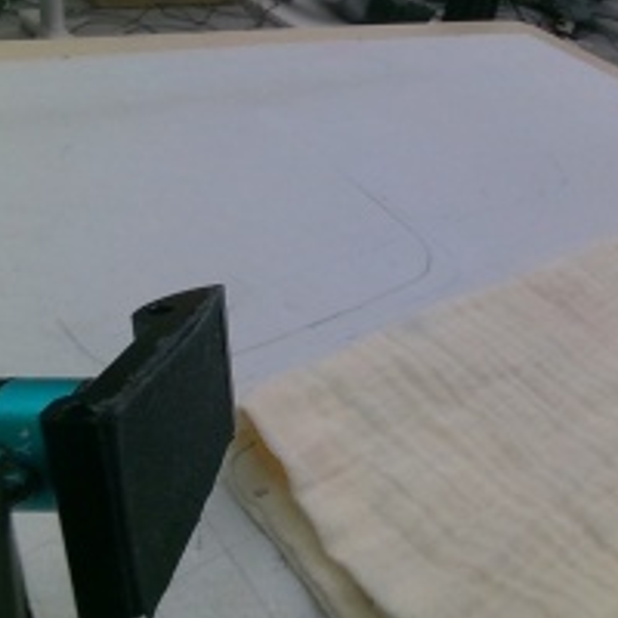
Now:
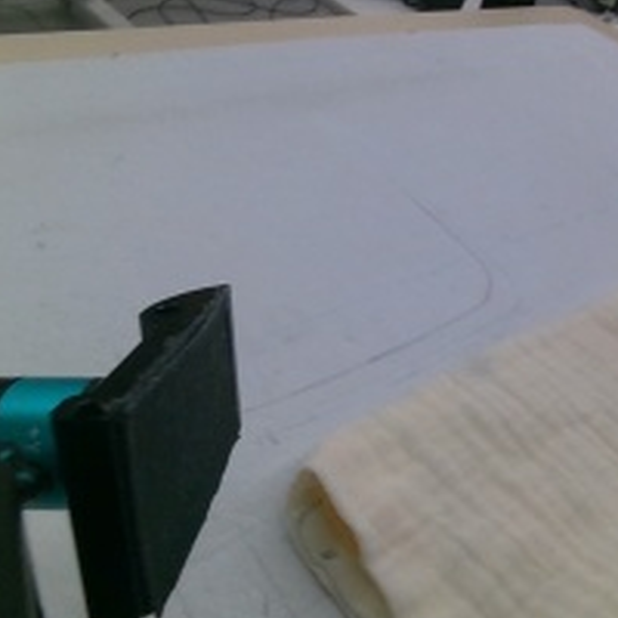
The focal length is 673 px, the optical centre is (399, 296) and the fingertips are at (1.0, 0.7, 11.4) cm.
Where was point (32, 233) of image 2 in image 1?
out of view
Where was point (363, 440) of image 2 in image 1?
[295, 386]
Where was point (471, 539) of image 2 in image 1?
[400, 475]
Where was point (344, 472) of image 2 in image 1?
[275, 413]
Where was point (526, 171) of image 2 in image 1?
[470, 161]
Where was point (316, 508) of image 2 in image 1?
[249, 448]
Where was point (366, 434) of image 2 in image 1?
[298, 381]
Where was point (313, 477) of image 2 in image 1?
[246, 417]
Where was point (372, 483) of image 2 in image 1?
[303, 424]
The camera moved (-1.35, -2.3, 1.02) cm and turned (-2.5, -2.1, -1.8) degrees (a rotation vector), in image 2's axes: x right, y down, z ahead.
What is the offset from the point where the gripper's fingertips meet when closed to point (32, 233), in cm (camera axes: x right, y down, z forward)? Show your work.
Same point in image 1: out of view, so can't triangulate
Depth by eye: about 23.3 cm
Right of the camera = (x - centre x) * depth / focal length = (32 - 399) * 23.3 / 673 = -12.7 cm
Down from the camera = (y - centre y) * depth / focal length = (233 - 296) * 23.3 / 673 = -2.2 cm
Offset = (right, down, depth) - fingertips = (-12.7, -2.2, 23.3) - (1.0, 0.7, 11.4) = (-13.7, -2.9, 11.9) cm
Would the fingertips close on that exact spot? no
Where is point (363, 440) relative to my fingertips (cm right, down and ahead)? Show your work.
Same point in image 1: (295, 386)
Lens distortion: small
Corrected for the turn = (295, 386) rotated by (2.5, 2.1, 1.8) degrees = (318, 353)
Parallax in y = 353 - 440 = -87 px
Pixels from centre = 353 - 296 = 57 px
Depth = (focal length * move down - pixels from centre * move ahead) / parallax = (673 * (-2.3) - 57 * 1.02) / (-87) = (-1547.9 - 58.14) / (-87) = -1606.04 / (-87) = 18.5 cm
Right of the camera = (x - centre x) * depth / focal length = (363 - 399) * 18.5 / 673 = -1.0 cm
Down from the camera = (y - centre y) * depth / focal length = (440 - 296) * 18.5 / 673 = 4.0 cm
Offset = (right, down, depth) - fingertips = (-1.0, 4.0, 18.5) - (1.0, 0.7, 11.4) = (-2.0, 3.3, 7.1) cm
Would the fingertips close on that exact spot? no
